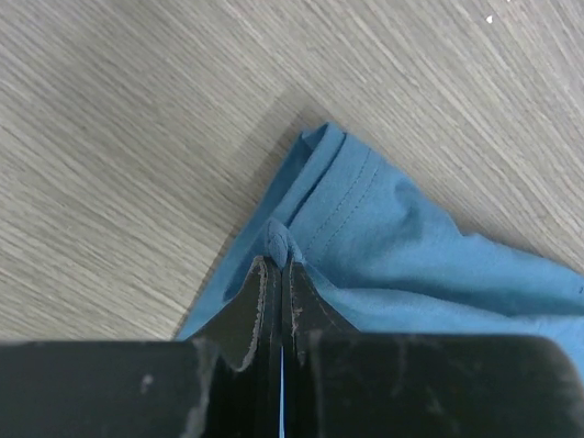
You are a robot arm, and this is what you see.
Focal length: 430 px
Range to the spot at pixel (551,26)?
21.2 cm
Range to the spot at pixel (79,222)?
17.3 cm
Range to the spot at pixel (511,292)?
24.3 cm
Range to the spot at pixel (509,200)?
23.2 cm
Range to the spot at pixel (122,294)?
18.6 cm
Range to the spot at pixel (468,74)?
20.6 cm
